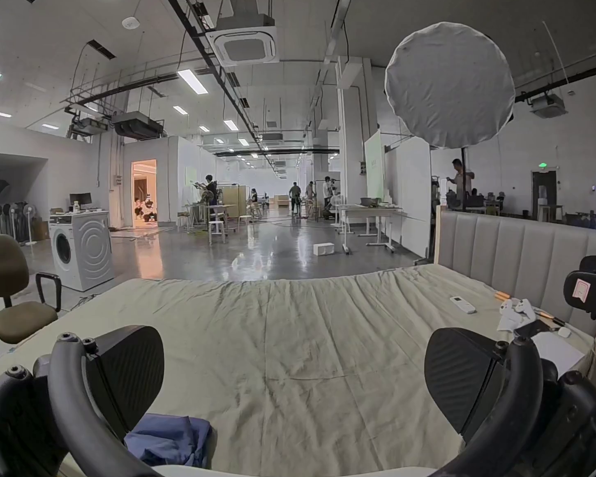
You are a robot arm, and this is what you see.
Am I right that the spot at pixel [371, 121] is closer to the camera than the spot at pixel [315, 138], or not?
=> Yes.
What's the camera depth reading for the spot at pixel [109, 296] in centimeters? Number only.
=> 93
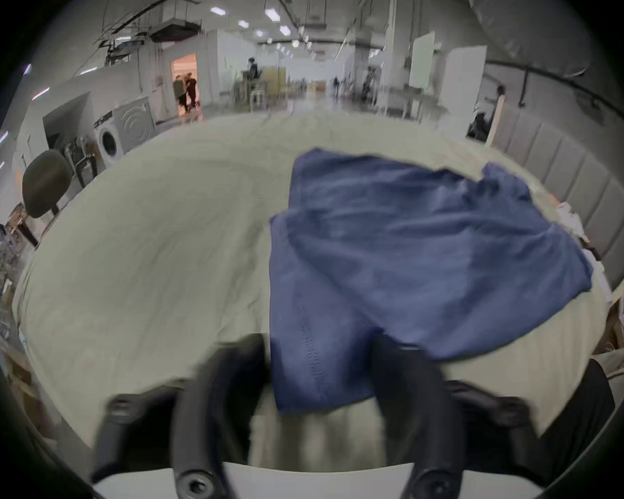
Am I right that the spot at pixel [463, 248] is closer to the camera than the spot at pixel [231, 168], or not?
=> Yes.
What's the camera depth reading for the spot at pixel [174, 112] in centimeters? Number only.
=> 450
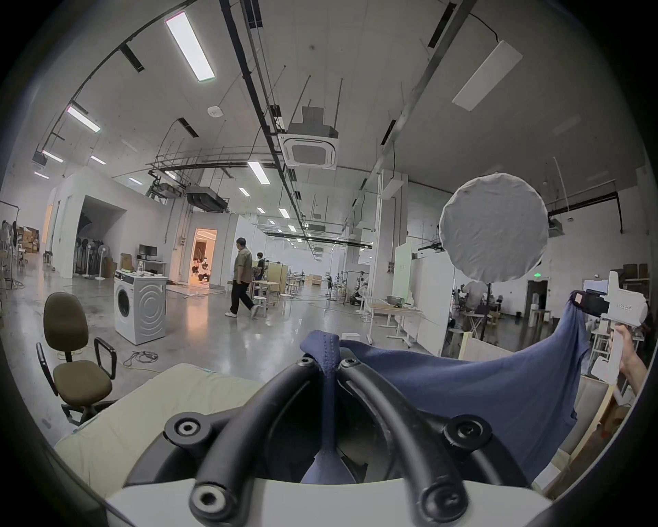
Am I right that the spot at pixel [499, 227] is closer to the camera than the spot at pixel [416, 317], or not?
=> Yes.
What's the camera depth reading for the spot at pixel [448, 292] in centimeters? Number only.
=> 266
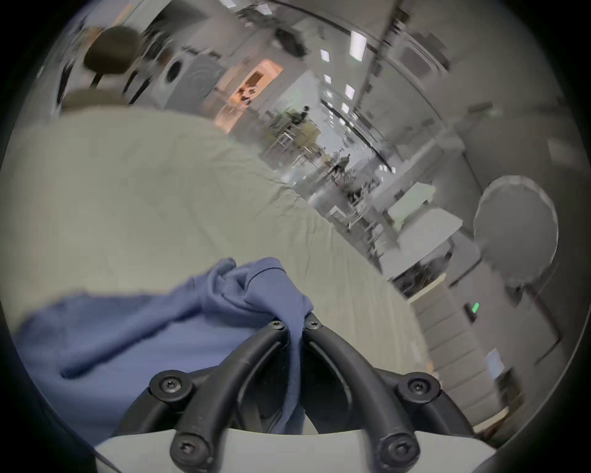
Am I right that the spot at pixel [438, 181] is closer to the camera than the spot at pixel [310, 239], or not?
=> No.
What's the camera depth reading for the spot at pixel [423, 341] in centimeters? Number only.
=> 84
